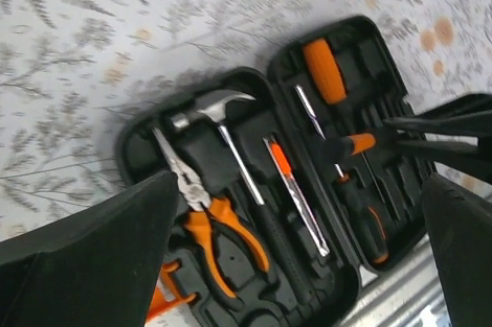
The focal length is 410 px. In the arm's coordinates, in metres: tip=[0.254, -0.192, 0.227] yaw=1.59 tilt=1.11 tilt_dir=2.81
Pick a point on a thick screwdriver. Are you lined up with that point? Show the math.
Thick screwdriver: at (364, 218)
Spot straight below the gripper: (147, 177)
Offset right in the picture ≈ 0.200 m
Offset up in the picture ≈ -0.040 m
Picture right, in the arm's axes = (cos(yaw), sin(yaw)) = (cos(1.59), sin(1.59)) = (-0.019, 1.000)
Picture up, in the arm's axes = (-sin(yaw), cos(yaw)) = (-1.000, -0.019)
Move = offset right × picture right + offset up × picture up = 0.200 × (-0.019, 1.000) + (-0.040) × (-1.000, -0.019) = (0.036, 0.201) m
New position = tip + move = (0.254, -0.192) + (0.036, 0.201) = (0.290, 0.009) m
Length of the move = √(0.036² + 0.201²) = 0.204 m
Lined up (within 0.02 m)? 0.204 ≥ 0.02, so no
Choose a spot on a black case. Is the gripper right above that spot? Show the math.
Black case: at (376, 90)
Spot straight below the gripper: (147, 177)
Offset right in the picture ≈ 0.238 m
Offset up in the picture ≈ 0.098 m
Picture right, in the arm's axes = (cos(yaw), sin(yaw)) = (cos(1.59), sin(1.59)) = (-0.019, 1.000)
Picture up, in the arm's axes = (-sin(yaw), cos(yaw)) = (-1.000, -0.019)
Move = offset right × picture right + offset up × picture up = 0.238 × (-0.019, 1.000) + 0.098 × (-1.000, -0.019) = (-0.103, 0.236) m
New position = tip + move = (0.254, -0.192) + (-0.103, 0.236) = (0.151, 0.044) m
Length of the move = √((-0.103)² + 0.236²) = 0.257 m
Lined up (within 0.02 m)? 0.257 ≥ 0.02, so no
